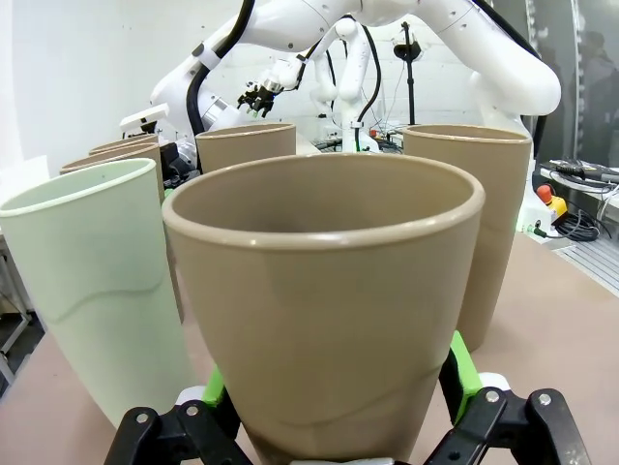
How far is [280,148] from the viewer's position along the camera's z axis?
273 mm

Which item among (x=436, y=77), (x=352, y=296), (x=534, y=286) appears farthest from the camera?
(x=436, y=77)

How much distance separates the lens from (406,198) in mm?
114

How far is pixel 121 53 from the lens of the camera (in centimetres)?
246.1

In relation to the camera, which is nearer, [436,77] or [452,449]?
[452,449]

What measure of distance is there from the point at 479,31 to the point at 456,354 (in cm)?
62.2

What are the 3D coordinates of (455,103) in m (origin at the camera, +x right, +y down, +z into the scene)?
(1.537, -1.442, 3.326)

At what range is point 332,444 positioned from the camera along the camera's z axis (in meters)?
0.09

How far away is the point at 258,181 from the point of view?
120mm

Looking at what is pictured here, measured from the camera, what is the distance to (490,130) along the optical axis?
0.744ft

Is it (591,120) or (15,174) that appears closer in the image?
(15,174)

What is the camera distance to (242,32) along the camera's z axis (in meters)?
0.48

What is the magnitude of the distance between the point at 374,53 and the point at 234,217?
174.7 cm

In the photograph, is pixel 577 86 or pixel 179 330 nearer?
pixel 179 330

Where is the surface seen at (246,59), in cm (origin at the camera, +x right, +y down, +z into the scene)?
(-61.1, -169.8, 299.4)

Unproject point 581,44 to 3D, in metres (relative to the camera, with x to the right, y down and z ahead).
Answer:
(2.424, -1.739, 2.074)

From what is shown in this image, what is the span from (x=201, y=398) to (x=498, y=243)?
0.19 m

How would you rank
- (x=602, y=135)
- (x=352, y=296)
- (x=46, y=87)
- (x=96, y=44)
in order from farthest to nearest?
(x=602, y=135), (x=96, y=44), (x=46, y=87), (x=352, y=296)

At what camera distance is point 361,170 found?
122 millimetres

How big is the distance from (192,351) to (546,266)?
1.265ft

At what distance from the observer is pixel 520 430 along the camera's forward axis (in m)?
0.08

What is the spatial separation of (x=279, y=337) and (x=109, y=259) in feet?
0.32

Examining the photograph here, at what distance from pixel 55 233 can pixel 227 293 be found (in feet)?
0.31
